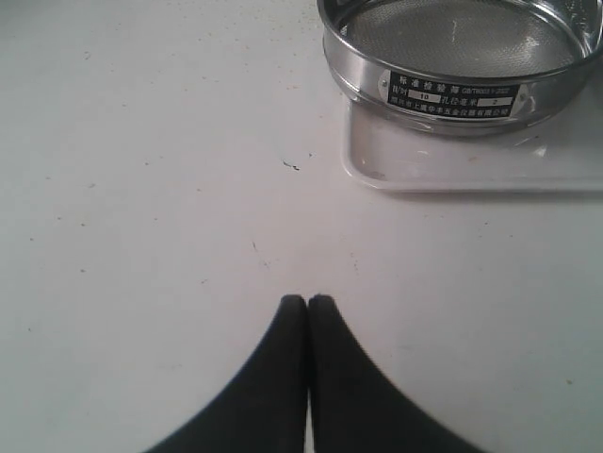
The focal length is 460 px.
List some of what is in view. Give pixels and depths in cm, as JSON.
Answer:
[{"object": "tray", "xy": [452, 169], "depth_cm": 29.9}, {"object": "labelled sieve", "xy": [451, 94], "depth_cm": 22.4}]

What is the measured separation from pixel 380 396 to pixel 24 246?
28.2 cm

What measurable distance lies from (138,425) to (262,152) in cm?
18.9

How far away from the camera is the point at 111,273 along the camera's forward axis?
10.57 inches

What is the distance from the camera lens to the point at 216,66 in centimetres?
41.6

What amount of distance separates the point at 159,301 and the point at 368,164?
0.157 metres

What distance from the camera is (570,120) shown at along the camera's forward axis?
32.2 cm

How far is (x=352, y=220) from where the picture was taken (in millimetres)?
281

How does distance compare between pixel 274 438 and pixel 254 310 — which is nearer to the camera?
pixel 274 438

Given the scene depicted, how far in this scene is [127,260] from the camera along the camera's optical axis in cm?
27.4

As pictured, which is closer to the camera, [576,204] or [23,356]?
[23,356]

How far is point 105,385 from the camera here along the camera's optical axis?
0.222m

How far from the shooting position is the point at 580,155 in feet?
0.976

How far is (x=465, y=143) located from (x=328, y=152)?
0.093 m

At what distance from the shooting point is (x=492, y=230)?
0.266 metres

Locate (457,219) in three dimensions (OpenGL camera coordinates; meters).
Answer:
(0.093, -0.008, -0.274)

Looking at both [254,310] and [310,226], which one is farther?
[310,226]

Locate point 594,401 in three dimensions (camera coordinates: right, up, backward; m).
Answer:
(0.125, -0.083, -0.198)
